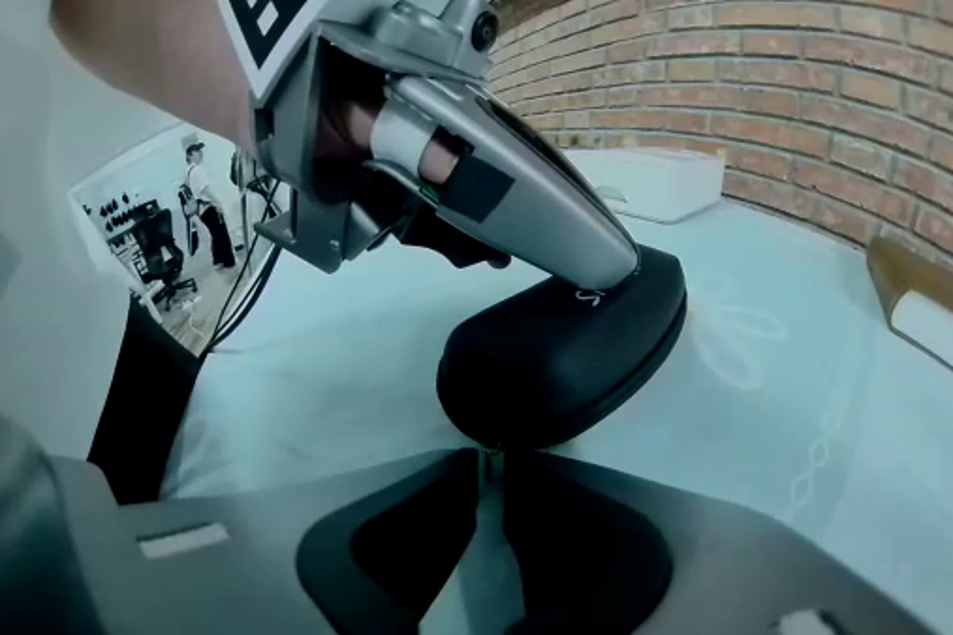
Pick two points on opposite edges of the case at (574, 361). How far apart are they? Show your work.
True size ≈ 6.2 cm
Opposite edges: (535, 284), (603, 418)
Size in the image = √((603 − 535)² + (418 − 284)²) = 150 px
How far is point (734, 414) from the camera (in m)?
0.113
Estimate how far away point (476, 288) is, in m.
0.241
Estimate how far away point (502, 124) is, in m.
0.091
